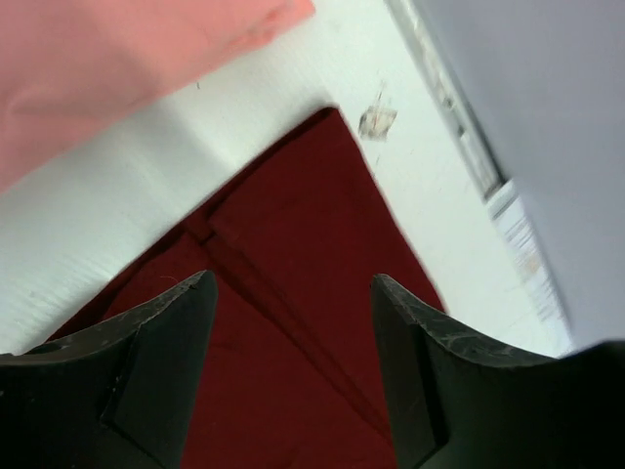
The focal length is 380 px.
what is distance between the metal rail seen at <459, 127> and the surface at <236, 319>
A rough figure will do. 9 inches
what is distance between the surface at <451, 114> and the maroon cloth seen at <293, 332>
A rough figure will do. 8 inches
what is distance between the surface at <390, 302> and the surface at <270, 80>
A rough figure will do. 7 inches
